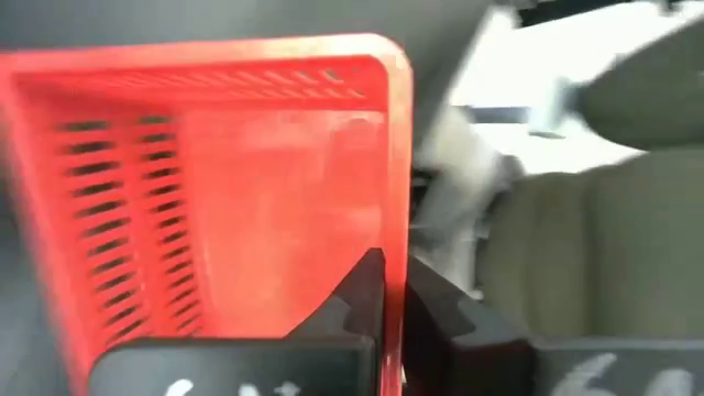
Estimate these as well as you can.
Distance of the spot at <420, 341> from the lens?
Approximately 7.3 centimeters.
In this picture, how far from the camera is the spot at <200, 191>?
Approximately 17.9 centimeters.
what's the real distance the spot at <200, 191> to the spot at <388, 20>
Approximately 14.9 centimeters.
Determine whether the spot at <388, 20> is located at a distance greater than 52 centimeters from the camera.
No.
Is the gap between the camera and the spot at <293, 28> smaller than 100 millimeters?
No.
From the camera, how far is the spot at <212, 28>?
Approximately 16.5 centimeters.
